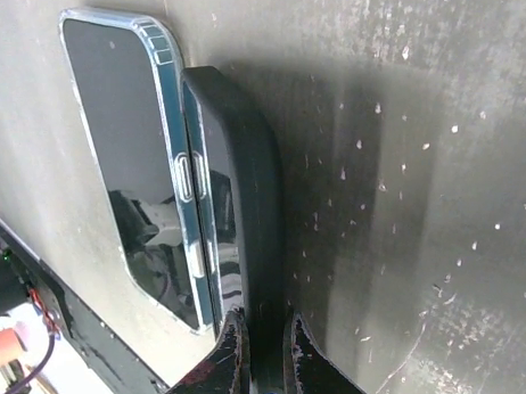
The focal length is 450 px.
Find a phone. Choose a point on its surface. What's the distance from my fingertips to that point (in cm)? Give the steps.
Where the fingertips would meet: pixel (273, 320), depth ≈ 14.9 cm
Phone: pixel (123, 57), depth ≈ 16.5 cm
Forward = object depth − fingertip depth = 16.5 − 14.9 = 1.6 cm
Right of the fingertips ≈ -5.6 cm
Down from the fingertips ≈ -9.6 cm
Distance = √(forward² + right² + down²) = √(1.6² + (-5.6)² + (-9.6)²) = 11.2 cm
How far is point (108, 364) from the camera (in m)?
0.436
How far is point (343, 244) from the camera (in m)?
0.146
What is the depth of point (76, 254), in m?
0.362
